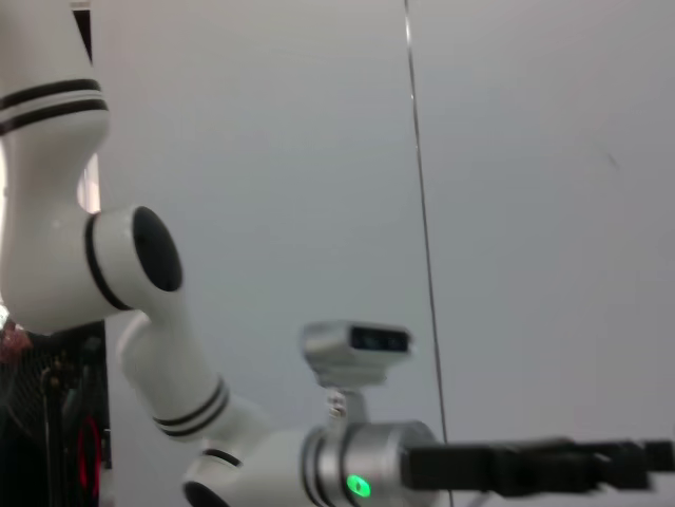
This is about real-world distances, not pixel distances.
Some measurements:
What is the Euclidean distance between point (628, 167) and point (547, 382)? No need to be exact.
0.29 m
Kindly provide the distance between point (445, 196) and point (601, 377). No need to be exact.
0.29 m
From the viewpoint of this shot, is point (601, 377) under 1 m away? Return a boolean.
true
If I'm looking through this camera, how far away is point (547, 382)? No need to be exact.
0.78 m
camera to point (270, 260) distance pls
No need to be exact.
0.78 m
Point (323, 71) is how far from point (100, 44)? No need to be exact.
0.27 m
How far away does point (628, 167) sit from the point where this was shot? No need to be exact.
0.80 m
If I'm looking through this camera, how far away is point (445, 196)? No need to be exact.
0.79 m
